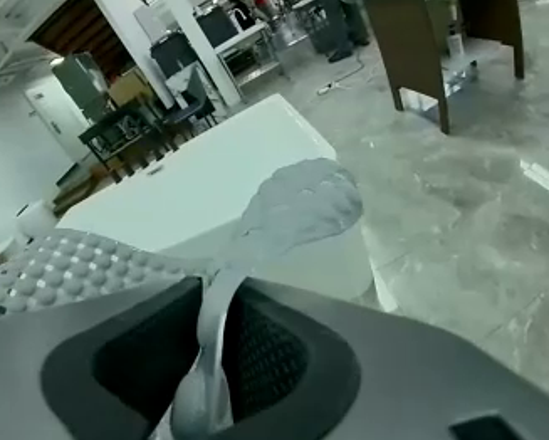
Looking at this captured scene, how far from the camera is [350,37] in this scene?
108.03 inches

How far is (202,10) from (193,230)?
12.658ft

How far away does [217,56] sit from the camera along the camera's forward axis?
109.46 inches

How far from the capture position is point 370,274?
3.127ft

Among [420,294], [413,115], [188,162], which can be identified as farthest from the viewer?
[413,115]

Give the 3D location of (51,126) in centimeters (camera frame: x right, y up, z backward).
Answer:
(-426.9, 159.1, -343.0)

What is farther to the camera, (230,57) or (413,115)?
(230,57)

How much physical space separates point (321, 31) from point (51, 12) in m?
3.982

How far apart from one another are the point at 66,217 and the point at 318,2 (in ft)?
12.299

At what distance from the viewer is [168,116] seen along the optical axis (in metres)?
3.255

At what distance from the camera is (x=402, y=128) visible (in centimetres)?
147.0

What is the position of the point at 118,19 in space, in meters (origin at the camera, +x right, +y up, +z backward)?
(-2.166, 2.842, -2.408)

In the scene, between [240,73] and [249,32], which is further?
[240,73]

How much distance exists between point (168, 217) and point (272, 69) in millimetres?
3392

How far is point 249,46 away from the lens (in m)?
3.006

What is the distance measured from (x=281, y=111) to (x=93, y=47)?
4.543 metres

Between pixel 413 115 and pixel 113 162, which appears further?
pixel 113 162

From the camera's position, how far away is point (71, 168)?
3971 mm

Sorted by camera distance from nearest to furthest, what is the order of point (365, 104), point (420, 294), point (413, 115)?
point (420, 294), point (413, 115), point (365, 104)

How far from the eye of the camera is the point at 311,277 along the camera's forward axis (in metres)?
0.845

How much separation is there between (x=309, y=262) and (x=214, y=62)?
3.080 metres

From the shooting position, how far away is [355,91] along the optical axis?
206.3 cm

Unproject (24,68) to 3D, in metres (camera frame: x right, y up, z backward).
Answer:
(-4.318, 2.442, -2.476)
